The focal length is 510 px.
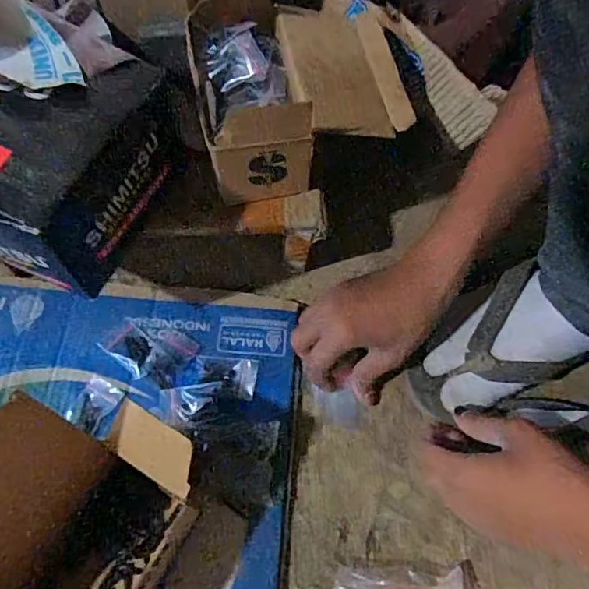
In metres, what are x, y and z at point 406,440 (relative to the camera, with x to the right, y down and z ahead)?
(0.091, 0.118, 0.422)

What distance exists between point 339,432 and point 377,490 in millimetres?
52

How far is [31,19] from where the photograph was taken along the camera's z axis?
0.31 metres

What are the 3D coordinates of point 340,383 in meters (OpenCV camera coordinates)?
(0.039, 0.074, 0.434)

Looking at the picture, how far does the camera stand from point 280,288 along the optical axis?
1.554ft

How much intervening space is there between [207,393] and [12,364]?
162 millimetres

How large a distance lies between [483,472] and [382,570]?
113mm

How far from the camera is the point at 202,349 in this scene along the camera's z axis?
1.432ft

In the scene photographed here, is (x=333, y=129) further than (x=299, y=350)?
No

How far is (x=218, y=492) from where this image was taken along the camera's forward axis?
39.4 centimetres

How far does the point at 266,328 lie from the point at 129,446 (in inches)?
6.12

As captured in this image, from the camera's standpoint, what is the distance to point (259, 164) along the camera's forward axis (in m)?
0.37

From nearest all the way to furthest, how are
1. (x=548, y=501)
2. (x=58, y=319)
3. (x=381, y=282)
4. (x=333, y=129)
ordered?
(x=548, y=501) < (x=333, y=129) < (x=381, y=282) < (x=58, y=319)

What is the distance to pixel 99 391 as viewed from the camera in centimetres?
42.2

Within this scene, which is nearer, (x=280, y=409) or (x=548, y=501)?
(x=548, y=501)

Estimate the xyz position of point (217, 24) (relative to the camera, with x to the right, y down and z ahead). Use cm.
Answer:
(-6.0, -21.1, 39.2)

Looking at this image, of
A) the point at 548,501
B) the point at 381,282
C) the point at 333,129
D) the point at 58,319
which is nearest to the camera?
the point at 548,501

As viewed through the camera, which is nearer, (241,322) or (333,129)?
(333,129)

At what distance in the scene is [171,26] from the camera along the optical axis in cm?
40.7

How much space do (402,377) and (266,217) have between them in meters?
0.17

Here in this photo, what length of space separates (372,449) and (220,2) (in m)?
0.37

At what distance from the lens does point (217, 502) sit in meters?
0.39

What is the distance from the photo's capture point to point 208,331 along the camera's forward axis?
446mm
